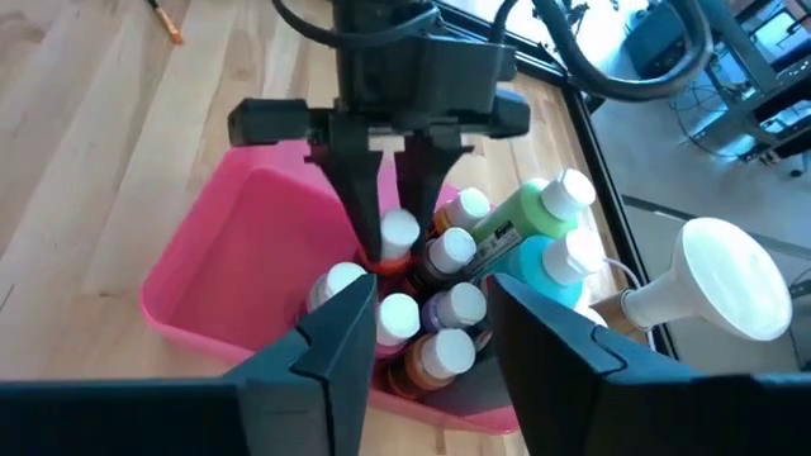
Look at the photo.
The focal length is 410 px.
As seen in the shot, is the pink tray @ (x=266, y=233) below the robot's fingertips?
no

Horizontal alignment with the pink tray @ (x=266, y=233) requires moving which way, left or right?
left

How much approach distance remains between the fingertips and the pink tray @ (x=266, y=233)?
22.1 cm

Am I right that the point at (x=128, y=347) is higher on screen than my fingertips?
no

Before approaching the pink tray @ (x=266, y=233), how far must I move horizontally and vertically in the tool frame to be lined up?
12.4 cm left, 7.0 cm down

